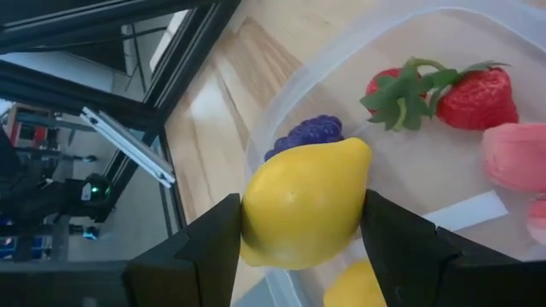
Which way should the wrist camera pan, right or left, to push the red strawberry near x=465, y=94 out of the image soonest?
left
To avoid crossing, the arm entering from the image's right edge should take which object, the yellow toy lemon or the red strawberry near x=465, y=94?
the red strawberry
